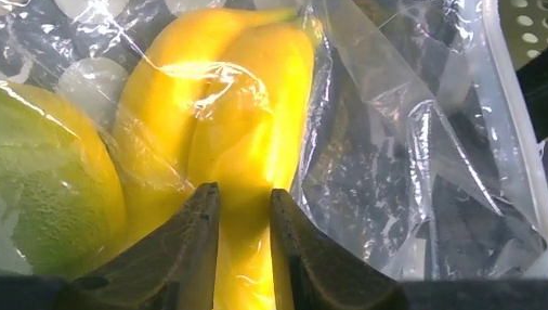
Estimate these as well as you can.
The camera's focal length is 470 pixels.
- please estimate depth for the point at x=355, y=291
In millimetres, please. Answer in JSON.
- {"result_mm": 72}
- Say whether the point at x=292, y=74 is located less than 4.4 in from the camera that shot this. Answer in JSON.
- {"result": false}
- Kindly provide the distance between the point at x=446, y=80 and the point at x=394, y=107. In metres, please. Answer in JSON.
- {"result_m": 0.020}
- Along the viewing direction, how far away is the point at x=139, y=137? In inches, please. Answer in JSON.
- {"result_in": 5.7}
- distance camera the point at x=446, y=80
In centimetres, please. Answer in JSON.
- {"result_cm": 16.5}
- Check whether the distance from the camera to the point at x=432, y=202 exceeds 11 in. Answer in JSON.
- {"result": false}
